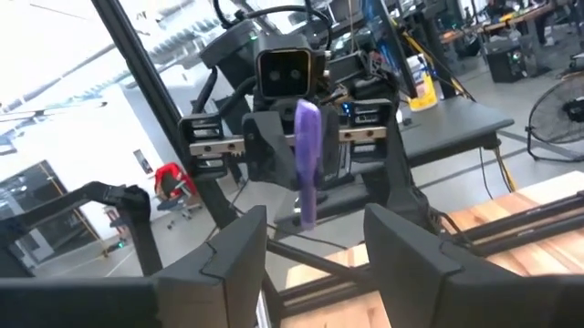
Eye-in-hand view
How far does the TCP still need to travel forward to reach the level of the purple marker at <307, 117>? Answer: ~7.1 centimetres.
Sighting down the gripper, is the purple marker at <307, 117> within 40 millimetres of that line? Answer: Yes.
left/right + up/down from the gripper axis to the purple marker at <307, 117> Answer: 0.1 centimetres left, 2.2 centimetres up.
